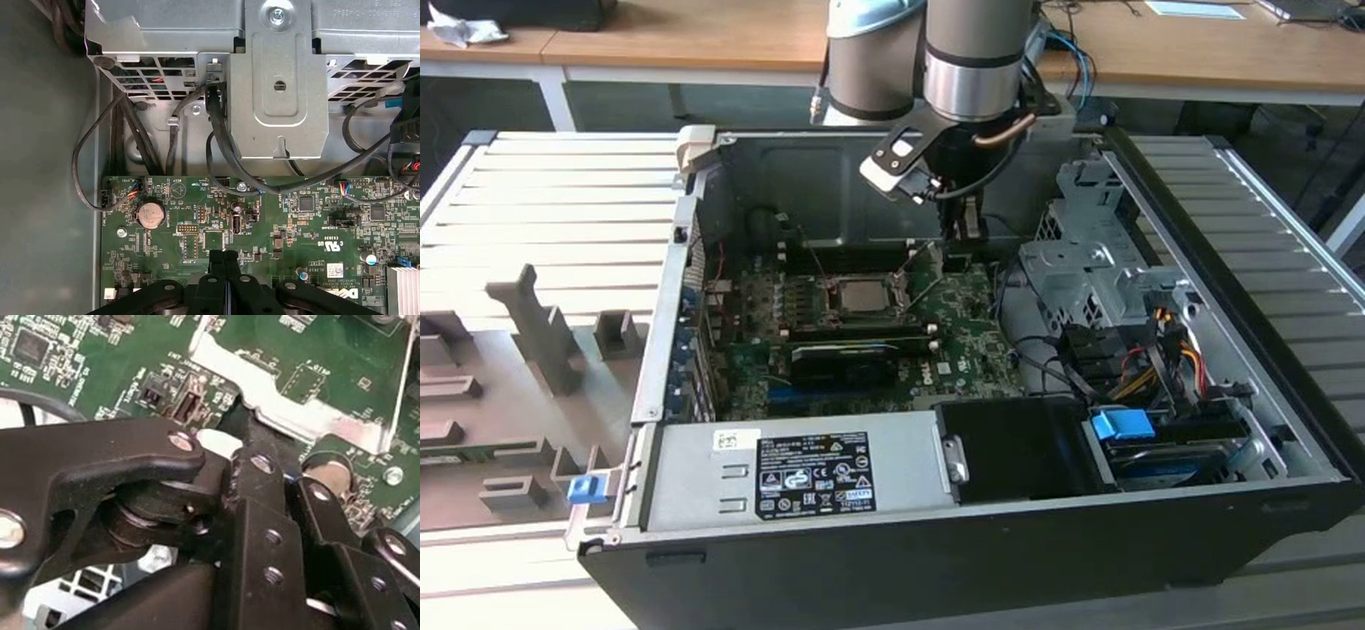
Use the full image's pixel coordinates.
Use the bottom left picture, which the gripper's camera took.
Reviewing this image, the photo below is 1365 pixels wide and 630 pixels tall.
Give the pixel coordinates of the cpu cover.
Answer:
[291,402]

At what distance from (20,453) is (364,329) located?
0.448 ft

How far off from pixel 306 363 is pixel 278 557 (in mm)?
119

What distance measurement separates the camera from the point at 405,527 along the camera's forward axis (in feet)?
0.73

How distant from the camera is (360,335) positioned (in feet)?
0.60

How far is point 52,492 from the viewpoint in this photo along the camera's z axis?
82 mm

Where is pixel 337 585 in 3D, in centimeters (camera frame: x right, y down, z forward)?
(2.2, 2.0, 9.5)

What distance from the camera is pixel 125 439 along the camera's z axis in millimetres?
105

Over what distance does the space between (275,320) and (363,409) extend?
0.05m

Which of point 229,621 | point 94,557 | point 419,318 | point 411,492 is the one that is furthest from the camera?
point 411,492

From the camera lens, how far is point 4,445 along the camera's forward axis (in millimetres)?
85

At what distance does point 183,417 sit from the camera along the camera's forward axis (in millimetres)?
193

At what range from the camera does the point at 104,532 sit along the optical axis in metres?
0.11

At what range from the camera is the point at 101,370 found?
0.20 m

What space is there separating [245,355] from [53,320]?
0.07m

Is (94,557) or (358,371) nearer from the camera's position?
(94,557)

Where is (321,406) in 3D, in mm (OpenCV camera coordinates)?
(40, -24, 193)

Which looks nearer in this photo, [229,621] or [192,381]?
[229,621]
